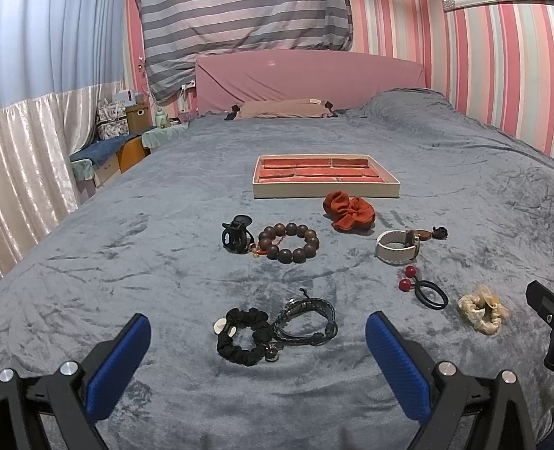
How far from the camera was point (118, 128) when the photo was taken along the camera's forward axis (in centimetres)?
178.9

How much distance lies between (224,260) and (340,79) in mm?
2038

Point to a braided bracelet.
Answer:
[304,319]

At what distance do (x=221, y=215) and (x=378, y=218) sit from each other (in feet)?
0.99

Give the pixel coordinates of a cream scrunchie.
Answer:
(482, 308)

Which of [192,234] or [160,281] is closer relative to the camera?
[160,281]

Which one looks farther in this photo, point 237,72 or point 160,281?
point 237,72

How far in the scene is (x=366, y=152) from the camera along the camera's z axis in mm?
884

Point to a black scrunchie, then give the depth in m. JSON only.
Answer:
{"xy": [245, 336], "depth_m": 0.260}

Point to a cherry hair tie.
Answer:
(427, 292)

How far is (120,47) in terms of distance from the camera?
5.610ft

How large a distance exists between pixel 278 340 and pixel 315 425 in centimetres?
10.1

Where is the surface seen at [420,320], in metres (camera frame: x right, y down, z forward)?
(0.169, 0.108, 0.257)

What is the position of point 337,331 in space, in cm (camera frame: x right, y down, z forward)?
(6.6, 11.2, 25.7)

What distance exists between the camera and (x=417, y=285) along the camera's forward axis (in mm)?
312

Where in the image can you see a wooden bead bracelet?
(289, 242)

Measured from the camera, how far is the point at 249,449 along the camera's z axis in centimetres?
15.1

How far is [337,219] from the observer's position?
0.44 metres

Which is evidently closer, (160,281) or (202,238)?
(160,281)

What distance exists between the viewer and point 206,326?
268mm

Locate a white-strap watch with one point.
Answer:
[397, 248]

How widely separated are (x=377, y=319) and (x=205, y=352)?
0.662 feet

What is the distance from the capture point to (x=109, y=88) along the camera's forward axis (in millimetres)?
1796
